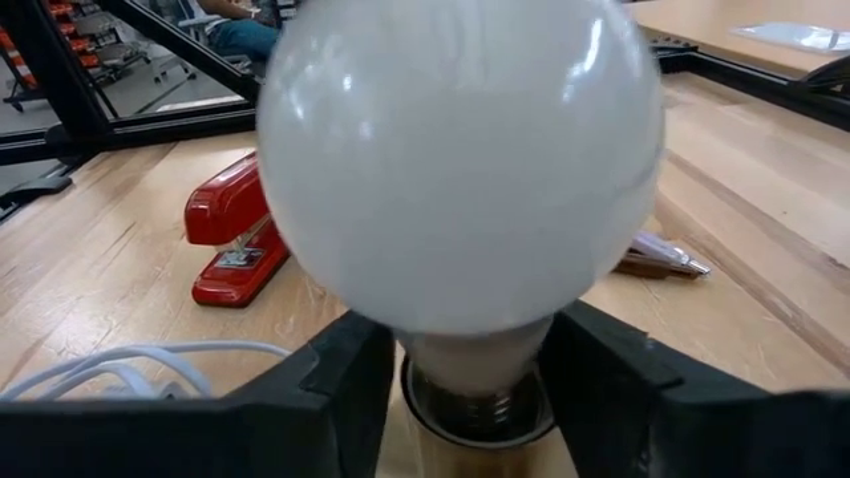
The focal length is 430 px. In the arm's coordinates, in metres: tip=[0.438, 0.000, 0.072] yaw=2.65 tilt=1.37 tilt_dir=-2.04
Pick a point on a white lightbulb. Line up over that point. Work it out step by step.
White lightbulb: pixel (458, 159)
Spot straight below the gripper: below the picture
Gap right in the picture ≈ -0.001 m
Gap up in the picture ≈ -0.038 m, ignoring height (the point only appears above the landing spot because of the viewpoint)
Picture right, in the arm's axes = (cos(yaw), sin(yaw)) = (cos(2.65), sin(2.65)) = (-0.882, 0.472)
Picture up, in the arm's axes = (-sin(yaw), cos(yaw)) = (-0.472, -0.882)
Move = gap right × picture right + gap up × picture up = -0.001 × (-0.882, 0.472) + (-0.038) × (-0.472, -0.882) = (0.019, 0.033) m
New position = tip + move = (0.438, 0.000) + (0.019, 0.033) = (0.457, 0.033) m
Distance to move = √(0.019² + 0.033²) = 0.038 m
Lined up to begin with (within 0.02 m)? 0.038 ≥ 0.02, so no
